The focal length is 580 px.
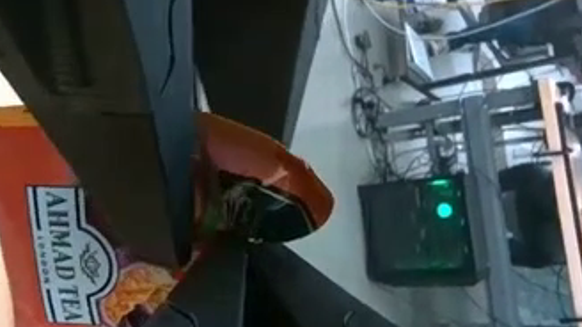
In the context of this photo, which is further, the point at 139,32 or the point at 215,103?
the point at 215,103

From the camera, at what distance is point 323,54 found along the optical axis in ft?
8.96

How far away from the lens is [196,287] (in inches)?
3.14

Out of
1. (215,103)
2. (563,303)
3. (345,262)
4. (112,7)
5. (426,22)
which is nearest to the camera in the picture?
(112,7)

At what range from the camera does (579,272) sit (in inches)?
104.59

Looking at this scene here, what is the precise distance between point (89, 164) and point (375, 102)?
3.05 m

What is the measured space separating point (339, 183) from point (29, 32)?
261.3 centimetres

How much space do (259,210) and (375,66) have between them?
3.16 m

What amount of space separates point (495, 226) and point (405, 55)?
110.8 cm

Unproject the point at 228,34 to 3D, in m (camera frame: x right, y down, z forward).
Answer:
(-0.016, -0.032, 0.140)

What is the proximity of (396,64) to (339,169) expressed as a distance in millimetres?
999

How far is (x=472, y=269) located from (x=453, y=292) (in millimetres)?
554

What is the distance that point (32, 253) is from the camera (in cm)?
12.2

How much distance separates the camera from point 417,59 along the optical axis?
3409mm

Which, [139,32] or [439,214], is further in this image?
[439,214]

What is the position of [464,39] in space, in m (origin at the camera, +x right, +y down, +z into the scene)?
(1.030, -0.755, 3.729)

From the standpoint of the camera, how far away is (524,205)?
312.2 cm

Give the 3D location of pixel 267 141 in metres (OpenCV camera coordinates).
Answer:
(-0.005, -0.004, 0.113)

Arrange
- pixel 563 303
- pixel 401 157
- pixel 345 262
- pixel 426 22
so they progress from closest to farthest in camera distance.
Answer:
pixel 345 262 < pixel 563 303 < pixel 401 157 < pixel 426 22

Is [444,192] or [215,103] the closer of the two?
[215,103]

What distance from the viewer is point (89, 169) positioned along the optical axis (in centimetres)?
10.1

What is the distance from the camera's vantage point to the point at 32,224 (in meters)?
0.12

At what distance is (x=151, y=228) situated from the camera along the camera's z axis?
0.11m
